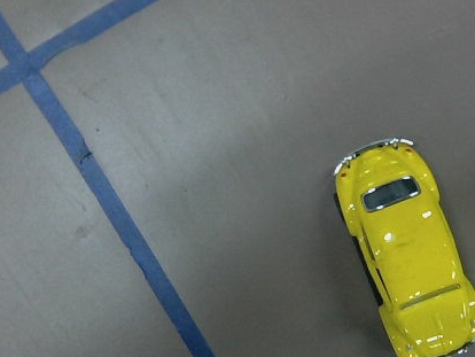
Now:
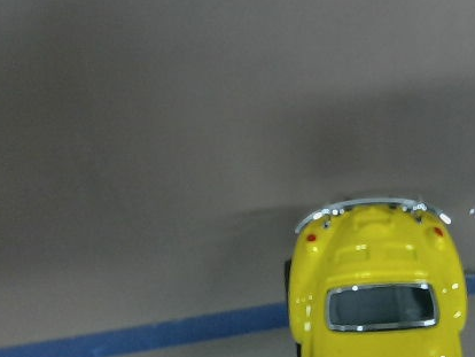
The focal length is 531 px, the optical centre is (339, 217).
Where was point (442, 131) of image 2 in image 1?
out of view
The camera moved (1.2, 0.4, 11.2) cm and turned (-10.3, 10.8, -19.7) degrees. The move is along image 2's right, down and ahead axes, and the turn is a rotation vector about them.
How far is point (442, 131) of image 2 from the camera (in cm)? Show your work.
Same point in image 1: out of view, so can't triangulate
Estimated depth: about 16.8 cm
